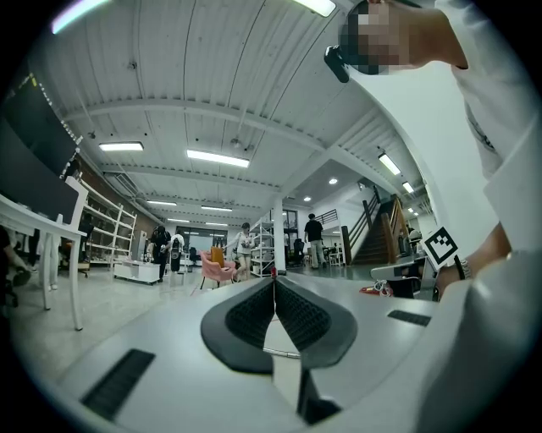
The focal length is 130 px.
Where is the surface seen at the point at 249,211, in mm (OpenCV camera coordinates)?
(-1040, -192, 5656)

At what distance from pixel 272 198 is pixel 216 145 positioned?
113.12 inches

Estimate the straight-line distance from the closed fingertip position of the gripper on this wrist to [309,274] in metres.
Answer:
3.13

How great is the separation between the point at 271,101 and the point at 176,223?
606.0 cm

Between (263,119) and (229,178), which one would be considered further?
(229,178)

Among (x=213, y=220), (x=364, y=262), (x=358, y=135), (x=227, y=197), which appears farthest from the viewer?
(x=213, y=220)

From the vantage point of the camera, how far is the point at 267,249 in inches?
161.79

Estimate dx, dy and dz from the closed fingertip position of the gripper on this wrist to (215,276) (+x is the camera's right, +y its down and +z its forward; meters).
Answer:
(-1.172, 1.209, 2.226)

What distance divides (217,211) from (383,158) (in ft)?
20.01

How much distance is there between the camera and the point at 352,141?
2302mm

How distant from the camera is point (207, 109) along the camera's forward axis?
148.8 cm

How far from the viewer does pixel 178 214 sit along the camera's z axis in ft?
16.79

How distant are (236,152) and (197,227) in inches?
159.62

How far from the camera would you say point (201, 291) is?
2.16 metres

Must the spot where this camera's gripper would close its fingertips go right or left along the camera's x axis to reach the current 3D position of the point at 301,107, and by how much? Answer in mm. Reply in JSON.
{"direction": "right", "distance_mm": 460}

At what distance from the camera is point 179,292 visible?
1893 millimetres

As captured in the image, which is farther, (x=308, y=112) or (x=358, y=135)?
(x=358, y=135)

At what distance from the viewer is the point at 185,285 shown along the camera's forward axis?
2420 millimetres

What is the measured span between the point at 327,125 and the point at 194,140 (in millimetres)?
2651

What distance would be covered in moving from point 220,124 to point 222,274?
2890 mm

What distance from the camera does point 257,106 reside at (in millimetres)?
1689

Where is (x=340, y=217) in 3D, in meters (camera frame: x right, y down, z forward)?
(2.360, 0.088, 4.190)

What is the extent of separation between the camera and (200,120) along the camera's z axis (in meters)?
1.79

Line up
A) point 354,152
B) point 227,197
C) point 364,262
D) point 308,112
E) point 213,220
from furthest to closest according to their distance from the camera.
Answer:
1. point 213,220
2. point 227,197
3. point 364,262
4. point 354,152
5. point 308,112

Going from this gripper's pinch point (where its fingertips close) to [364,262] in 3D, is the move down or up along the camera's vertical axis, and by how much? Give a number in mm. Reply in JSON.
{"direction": "down", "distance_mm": 1372}

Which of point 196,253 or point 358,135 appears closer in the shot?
point 358,135

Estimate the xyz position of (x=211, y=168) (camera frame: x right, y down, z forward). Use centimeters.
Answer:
(-164.0, -124.9, 312.3)
